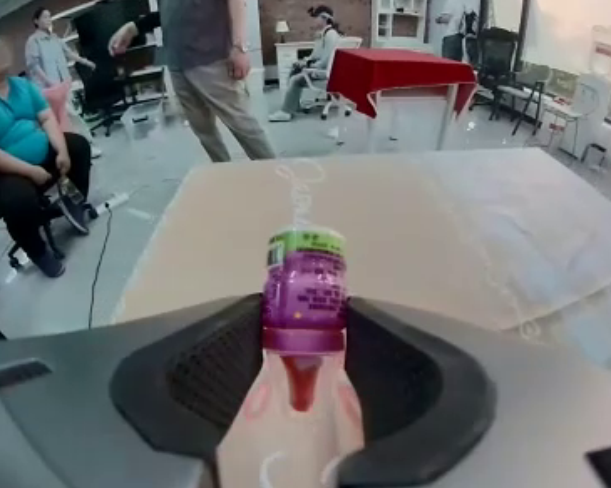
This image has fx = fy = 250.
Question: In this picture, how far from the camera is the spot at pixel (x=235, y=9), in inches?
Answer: 28.1

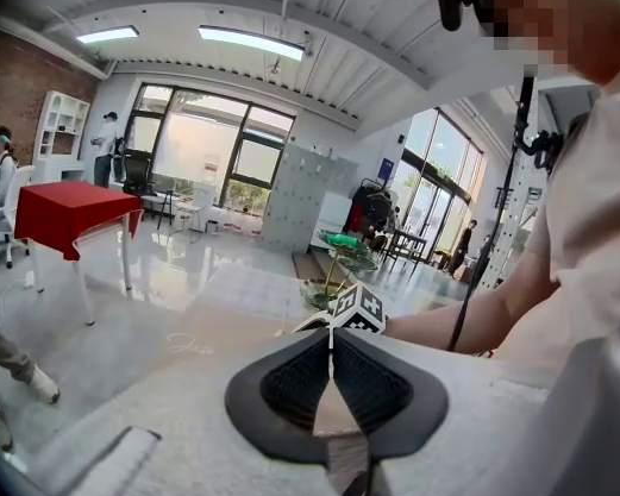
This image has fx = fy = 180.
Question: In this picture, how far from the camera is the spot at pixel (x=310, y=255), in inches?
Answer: 130.3

